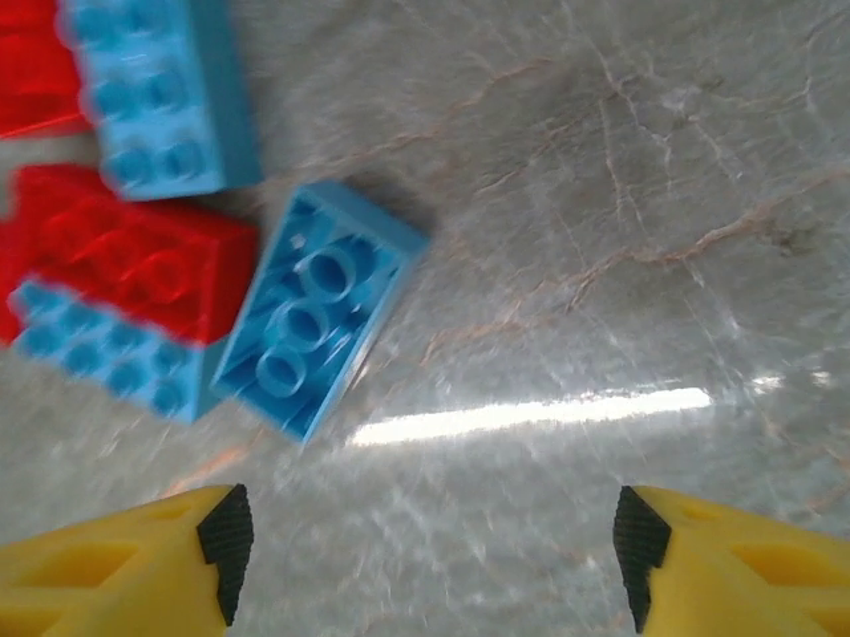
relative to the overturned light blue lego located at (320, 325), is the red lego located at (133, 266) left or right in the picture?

Left

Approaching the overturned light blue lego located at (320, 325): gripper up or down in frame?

Up

